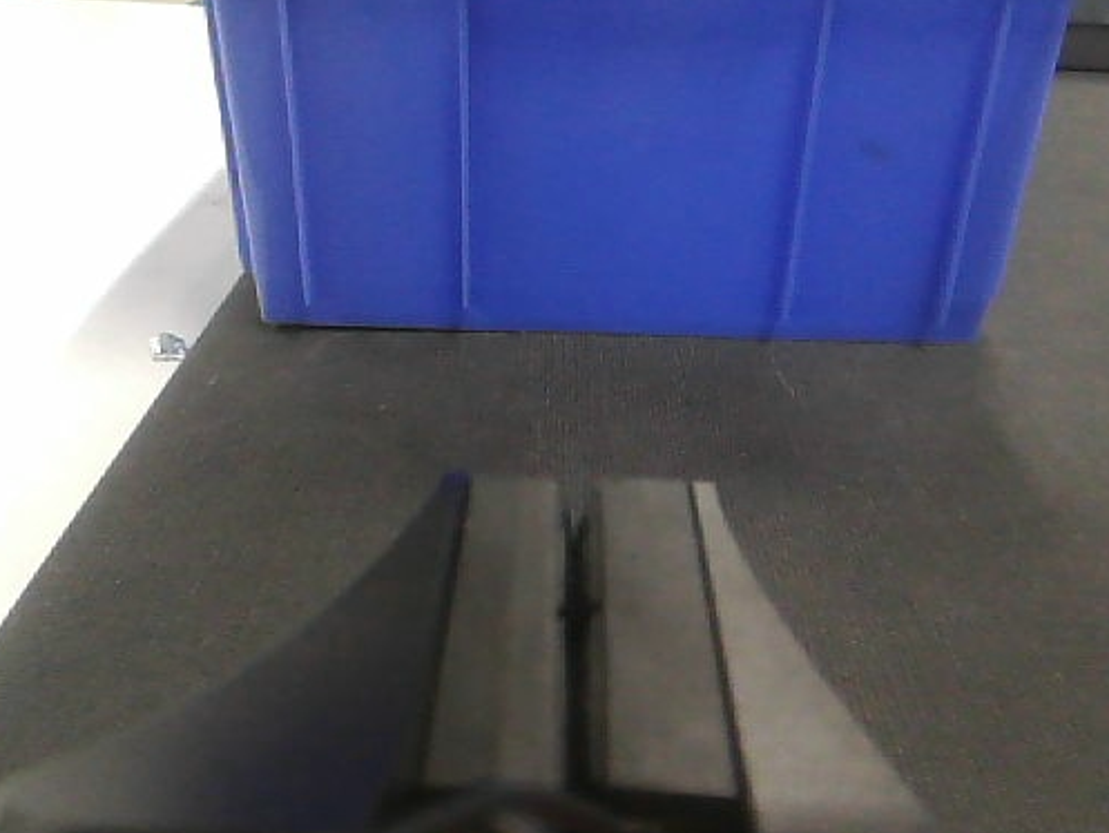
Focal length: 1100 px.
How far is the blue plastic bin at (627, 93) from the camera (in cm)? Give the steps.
True span: about 32.0 cm
Edge pixels: (219, 82), (1042, 105)
Span in pixels = sqrt((1042 - 219)^2 + (105 - 82)^2) = 823 px
Distance = focal length * true span / span in pixels = 1100 * 32.0 / 823 = 42.8 cm
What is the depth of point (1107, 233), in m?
0.62
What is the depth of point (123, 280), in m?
0.60
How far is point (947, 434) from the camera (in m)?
0.41
